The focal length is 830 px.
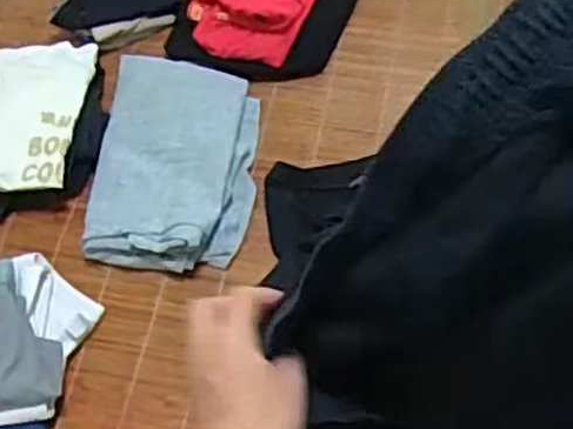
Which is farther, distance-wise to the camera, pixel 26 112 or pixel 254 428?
pixel 26 112

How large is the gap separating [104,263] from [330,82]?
14.50 inches

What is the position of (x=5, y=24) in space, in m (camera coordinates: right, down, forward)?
(-0.402, -0.273, 1.183)

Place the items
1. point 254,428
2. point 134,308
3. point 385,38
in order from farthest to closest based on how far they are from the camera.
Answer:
point 385,38 > point 134,308 > point 254,428

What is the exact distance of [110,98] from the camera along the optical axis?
1081mm

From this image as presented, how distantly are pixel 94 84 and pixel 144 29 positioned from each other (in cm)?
10.6

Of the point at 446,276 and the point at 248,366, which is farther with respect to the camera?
the point at 248,366

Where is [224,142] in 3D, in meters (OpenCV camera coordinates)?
(-0.076, -0.088, 1.008)

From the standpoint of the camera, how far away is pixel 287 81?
3.576ft

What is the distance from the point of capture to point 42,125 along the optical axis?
1028mm

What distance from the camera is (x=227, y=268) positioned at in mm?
961

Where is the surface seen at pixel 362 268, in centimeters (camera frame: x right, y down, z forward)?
(4.0, 2.8, 43.3)

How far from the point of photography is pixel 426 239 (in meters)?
0.408

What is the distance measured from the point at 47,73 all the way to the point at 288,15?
1.052ft

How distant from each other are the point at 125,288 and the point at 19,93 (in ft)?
0.944

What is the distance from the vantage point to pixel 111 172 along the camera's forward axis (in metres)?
1.009

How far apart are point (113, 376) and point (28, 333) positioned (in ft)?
0.339

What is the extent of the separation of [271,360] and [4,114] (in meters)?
0.677

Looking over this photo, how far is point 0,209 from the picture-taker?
1013 millimetres

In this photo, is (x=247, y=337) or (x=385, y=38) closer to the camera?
(x=247, y=337)

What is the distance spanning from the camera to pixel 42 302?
94.0 centimetres

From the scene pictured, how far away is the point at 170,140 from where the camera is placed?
101.9 centimetres

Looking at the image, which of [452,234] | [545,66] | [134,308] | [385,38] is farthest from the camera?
[385,38]
